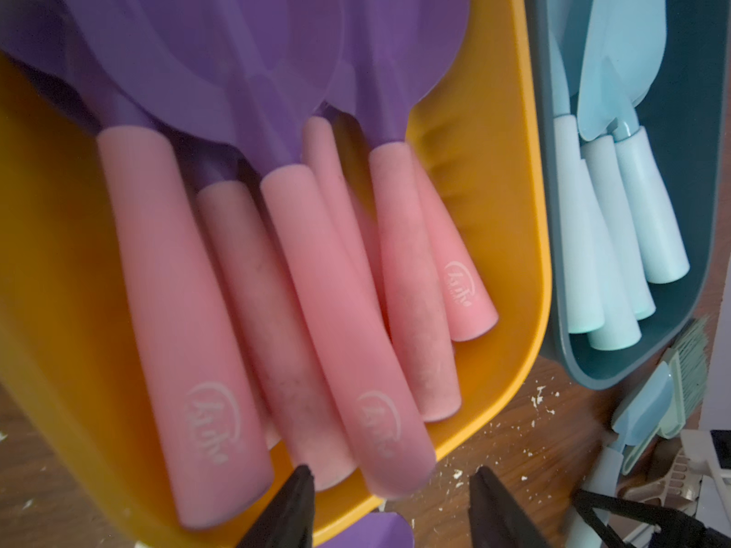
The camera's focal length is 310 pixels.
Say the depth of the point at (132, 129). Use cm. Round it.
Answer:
9 cm
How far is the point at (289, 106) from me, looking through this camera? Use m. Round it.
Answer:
0.11 m
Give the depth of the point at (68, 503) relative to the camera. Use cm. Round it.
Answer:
13 cm
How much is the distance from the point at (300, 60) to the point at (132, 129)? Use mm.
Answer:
57 mm
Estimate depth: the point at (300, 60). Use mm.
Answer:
113 mm
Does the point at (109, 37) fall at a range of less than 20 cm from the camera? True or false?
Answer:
true
